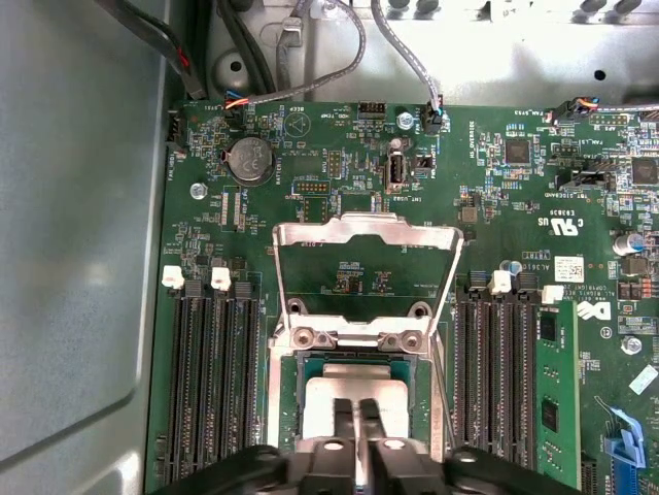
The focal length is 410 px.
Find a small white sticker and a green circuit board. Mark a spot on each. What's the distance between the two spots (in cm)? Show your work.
Small white sticker: at (568, 267), depth ~ 18.2 cm
Green circuit board: at (505, 175), depth ~ 18.7 cm
Gap in the image plane ~ 5.0 cm
Depth gap = 18.7 - 18.2 = 0.5 cm
Distance = sqrt(gap in the image plane**2 + depth gap**2) = sqrt(5.0**2 + 0.5**2) = 5.0 cm
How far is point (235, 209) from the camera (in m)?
0.187
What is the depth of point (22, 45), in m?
0.106
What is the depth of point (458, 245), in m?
0.129
